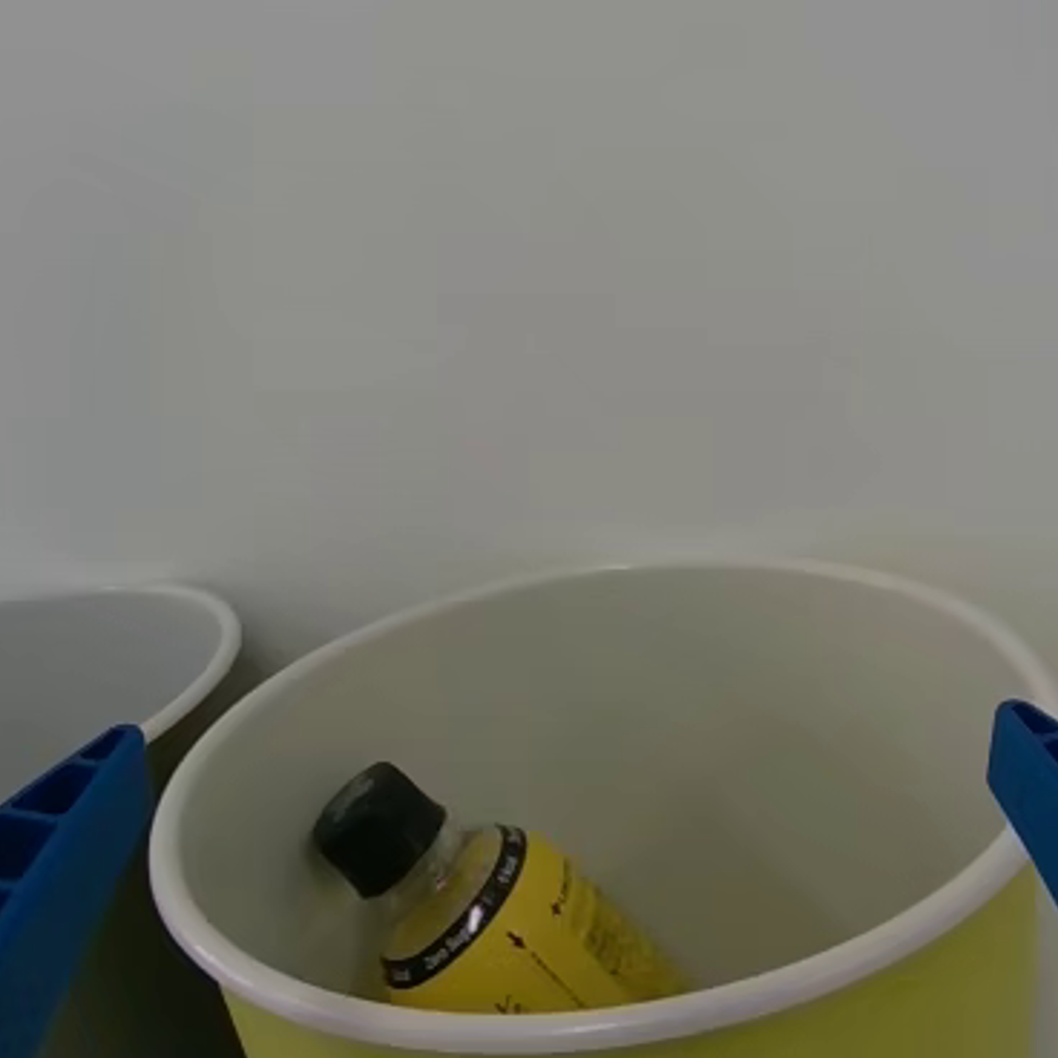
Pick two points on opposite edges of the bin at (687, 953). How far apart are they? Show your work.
Actual size ≈ 15.8 cm
Edge pixels: (191, 953), (1033, 953)
Size in pixels = 1033 − 191 = 842 px
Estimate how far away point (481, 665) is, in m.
0.36
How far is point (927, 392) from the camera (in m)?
0.33
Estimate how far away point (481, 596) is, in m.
0.36
